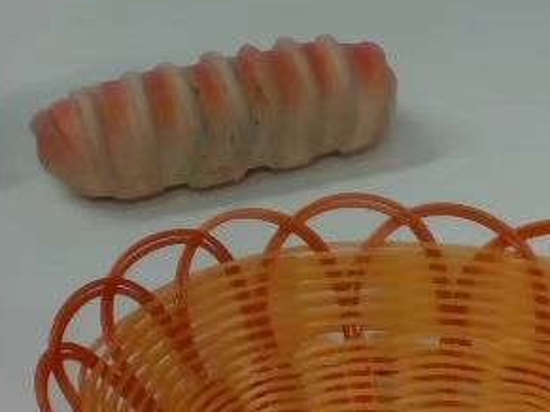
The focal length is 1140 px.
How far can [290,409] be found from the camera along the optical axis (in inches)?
12.50

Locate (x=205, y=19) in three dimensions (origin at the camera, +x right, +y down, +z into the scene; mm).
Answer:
(-38, -102, 623)

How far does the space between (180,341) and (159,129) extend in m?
0.128

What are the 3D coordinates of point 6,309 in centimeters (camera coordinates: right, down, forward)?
(-9.1, 3.5, 39.1)

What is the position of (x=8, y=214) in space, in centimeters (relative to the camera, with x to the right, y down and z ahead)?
(-10.4, 0.3, 44.8)

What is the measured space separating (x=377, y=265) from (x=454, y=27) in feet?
0.916

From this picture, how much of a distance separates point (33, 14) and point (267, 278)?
1.202 ft

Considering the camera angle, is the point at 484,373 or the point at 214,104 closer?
the point at 484,373

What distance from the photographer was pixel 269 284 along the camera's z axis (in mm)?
334

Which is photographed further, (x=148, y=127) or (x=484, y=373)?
(x=148, y=127)

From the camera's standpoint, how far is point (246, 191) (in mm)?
443

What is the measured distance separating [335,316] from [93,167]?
0.137 meters

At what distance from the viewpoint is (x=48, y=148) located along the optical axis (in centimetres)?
44.1

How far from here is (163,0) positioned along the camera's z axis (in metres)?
0.653

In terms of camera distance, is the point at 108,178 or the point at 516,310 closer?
the point at 516,310

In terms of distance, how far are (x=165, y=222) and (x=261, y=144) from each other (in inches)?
1.89

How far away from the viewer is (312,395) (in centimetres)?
32.1

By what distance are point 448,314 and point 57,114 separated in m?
0.182

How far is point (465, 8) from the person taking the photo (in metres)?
0.611

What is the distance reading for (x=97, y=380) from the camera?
0.298m

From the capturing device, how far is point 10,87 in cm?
55.7
